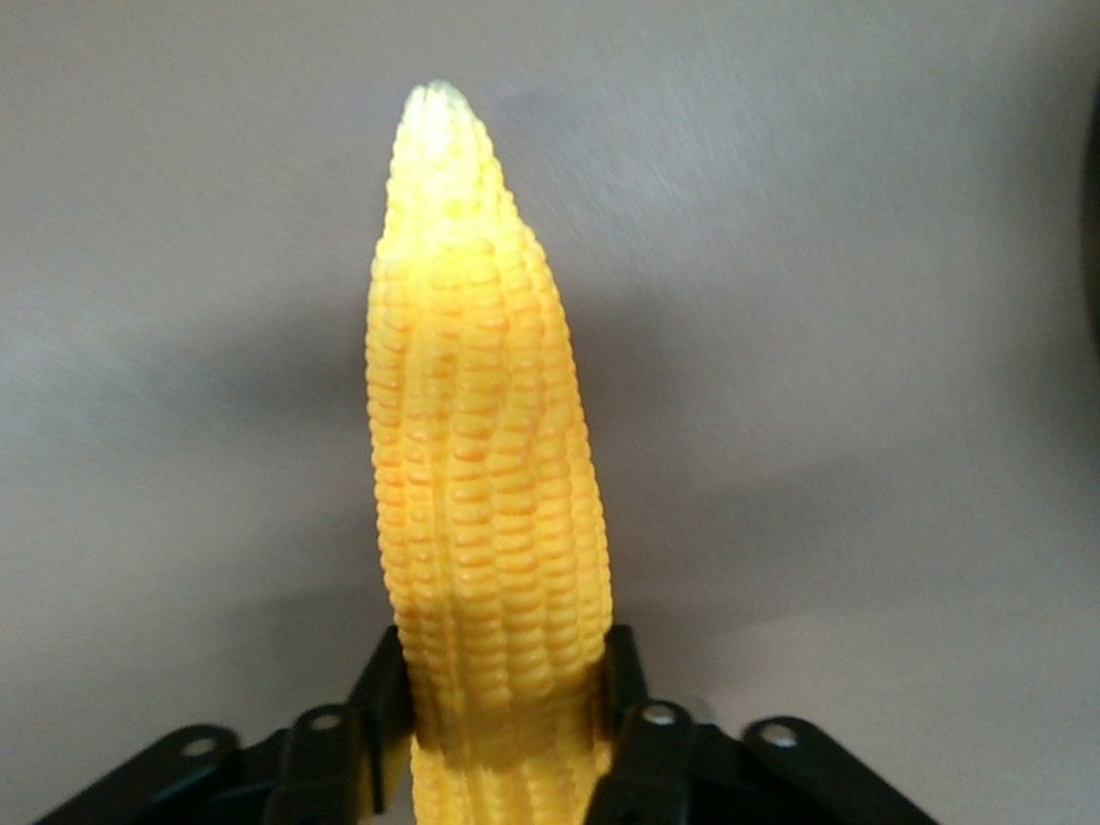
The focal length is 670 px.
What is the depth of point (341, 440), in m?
0.16
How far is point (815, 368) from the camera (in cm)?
15.8
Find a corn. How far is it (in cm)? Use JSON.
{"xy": [490, 514], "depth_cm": 12.9}
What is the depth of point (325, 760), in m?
0.10
